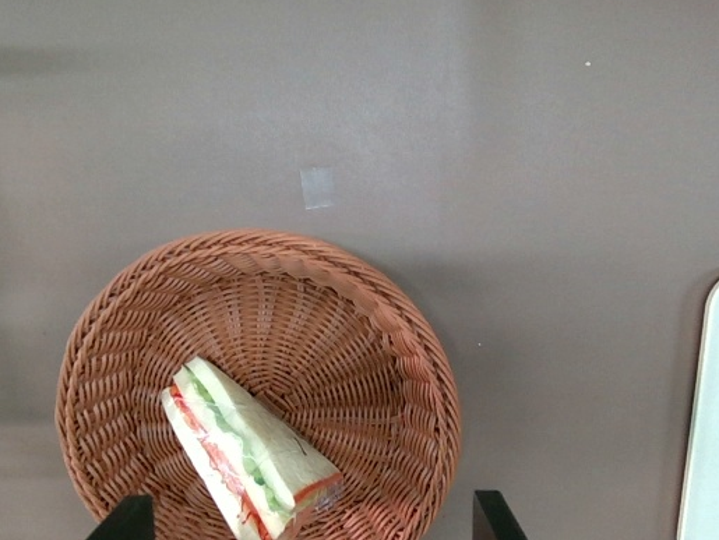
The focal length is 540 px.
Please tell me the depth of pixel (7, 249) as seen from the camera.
16.8 in
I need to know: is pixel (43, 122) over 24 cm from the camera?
yep
